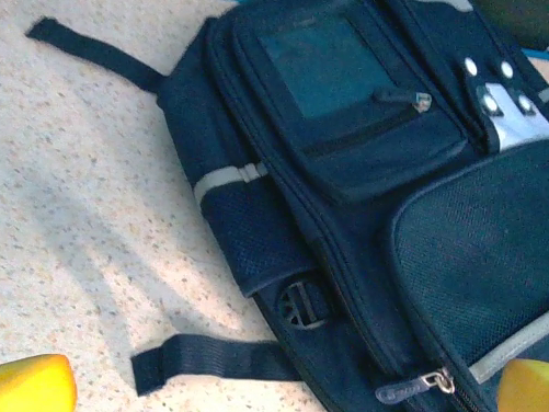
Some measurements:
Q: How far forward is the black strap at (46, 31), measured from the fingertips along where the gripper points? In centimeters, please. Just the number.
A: 31.6
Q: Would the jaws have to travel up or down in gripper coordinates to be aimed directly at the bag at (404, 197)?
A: down
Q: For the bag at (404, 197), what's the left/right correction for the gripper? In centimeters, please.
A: right by 7.2
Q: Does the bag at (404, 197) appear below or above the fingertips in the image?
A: above
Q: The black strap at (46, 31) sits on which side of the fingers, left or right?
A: left
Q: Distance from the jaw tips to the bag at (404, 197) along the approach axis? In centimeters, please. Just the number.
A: 17.4
